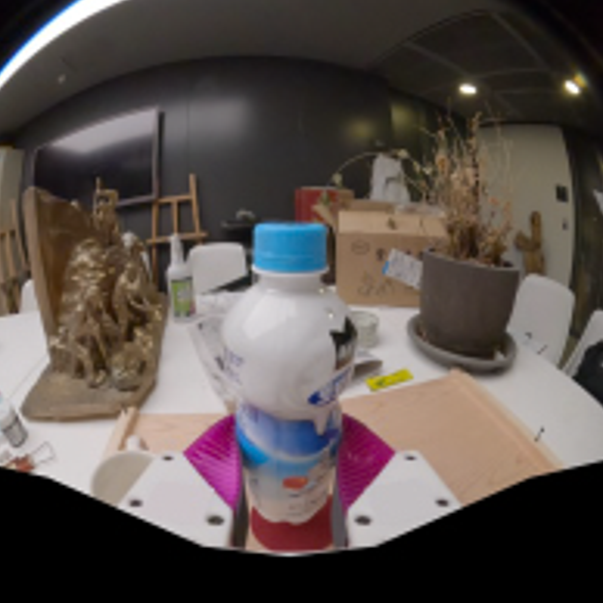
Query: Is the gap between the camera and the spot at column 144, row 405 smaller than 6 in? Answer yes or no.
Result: no
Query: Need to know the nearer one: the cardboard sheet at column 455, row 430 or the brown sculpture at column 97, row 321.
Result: cardboard sheet
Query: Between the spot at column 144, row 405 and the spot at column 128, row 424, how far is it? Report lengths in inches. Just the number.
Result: 2.5
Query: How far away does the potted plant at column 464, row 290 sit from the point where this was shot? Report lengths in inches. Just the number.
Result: 16.5
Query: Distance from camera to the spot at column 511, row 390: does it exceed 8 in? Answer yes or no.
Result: yes
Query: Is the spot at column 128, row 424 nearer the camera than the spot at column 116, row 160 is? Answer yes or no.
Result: yes
